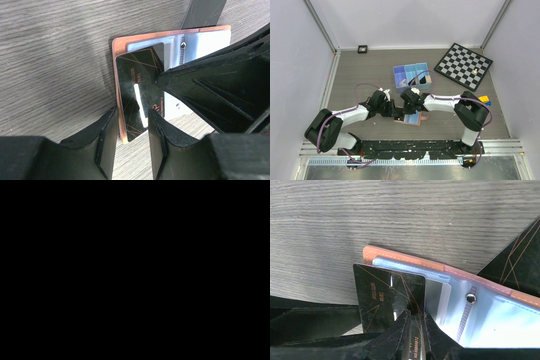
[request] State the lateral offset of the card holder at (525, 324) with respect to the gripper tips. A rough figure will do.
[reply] 0.06 m right
